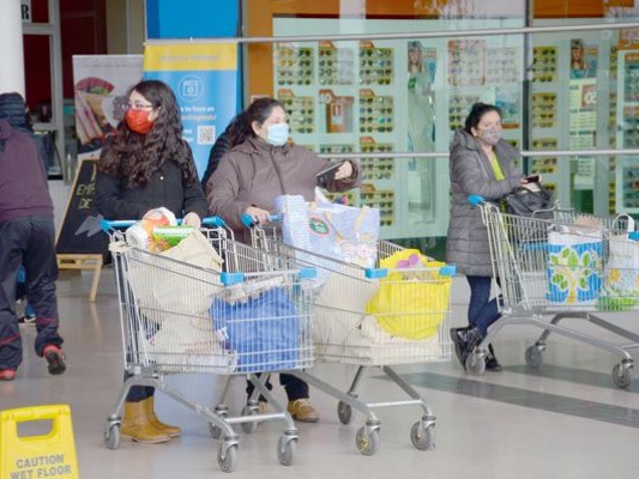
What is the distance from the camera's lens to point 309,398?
847 centimetres

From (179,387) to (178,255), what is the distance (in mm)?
2429

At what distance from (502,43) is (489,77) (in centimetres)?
31

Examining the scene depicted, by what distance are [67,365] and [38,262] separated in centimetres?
82

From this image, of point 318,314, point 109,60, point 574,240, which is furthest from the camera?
point 109,60

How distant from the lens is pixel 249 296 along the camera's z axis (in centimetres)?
665

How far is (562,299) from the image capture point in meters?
8.71

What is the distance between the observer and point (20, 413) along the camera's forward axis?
5.34 m

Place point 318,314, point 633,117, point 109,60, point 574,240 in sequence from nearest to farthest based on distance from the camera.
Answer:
point 318,314 → point 574,240 → point 633,117 → point 109,60

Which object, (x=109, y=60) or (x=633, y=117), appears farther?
(x=109, y=60)

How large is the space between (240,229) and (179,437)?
1105mm

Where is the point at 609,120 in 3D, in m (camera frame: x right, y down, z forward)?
(2.51, -1.03, 13.02)

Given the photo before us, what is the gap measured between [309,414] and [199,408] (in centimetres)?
112

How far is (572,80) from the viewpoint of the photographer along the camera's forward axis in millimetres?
13064

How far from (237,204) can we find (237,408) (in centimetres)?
135

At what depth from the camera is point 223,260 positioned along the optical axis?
703 centimetres

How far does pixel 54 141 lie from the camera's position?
1760 cm

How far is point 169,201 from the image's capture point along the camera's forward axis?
7.60m

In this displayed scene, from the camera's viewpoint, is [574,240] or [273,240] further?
[574,240]

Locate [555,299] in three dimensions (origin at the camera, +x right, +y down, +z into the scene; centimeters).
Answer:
(138, 35, 875)

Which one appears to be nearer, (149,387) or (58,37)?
(149,387)

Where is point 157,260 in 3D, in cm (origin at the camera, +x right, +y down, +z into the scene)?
(-73, 10, 680)

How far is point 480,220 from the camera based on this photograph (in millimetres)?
9438
